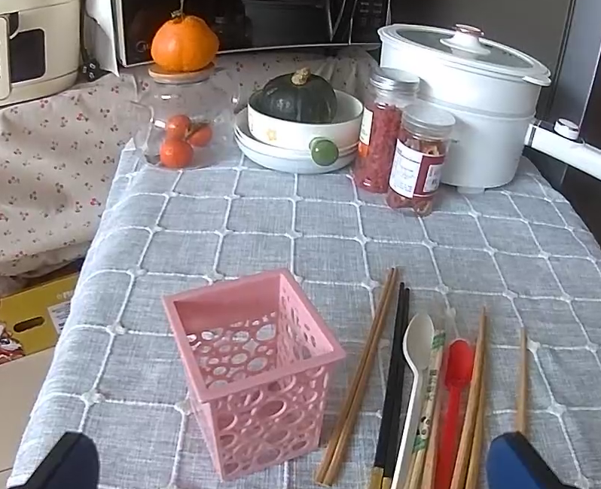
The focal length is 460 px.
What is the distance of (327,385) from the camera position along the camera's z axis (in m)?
0.236

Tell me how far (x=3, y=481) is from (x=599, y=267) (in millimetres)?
844

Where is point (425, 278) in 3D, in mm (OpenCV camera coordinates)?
(119, 31, 433)

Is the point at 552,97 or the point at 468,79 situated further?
the point at 552,97

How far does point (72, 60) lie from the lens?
23.77 inches

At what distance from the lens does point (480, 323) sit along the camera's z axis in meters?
0.375

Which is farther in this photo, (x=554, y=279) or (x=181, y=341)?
(x=554, y=279)

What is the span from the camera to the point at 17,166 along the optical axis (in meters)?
0.592

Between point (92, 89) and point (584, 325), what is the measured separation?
694 millimetres

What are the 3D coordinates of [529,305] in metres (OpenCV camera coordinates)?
(0.224, 0.054, 0.412)

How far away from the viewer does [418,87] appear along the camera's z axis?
493 mm

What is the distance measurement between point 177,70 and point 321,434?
0.434m

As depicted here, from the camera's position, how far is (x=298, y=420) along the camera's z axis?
248 millimetres

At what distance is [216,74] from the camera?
59.0cm

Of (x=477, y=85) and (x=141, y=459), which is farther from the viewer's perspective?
(x=477, y=85)

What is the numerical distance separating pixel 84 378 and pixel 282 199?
0.298 metres

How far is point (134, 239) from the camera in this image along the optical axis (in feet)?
1.460
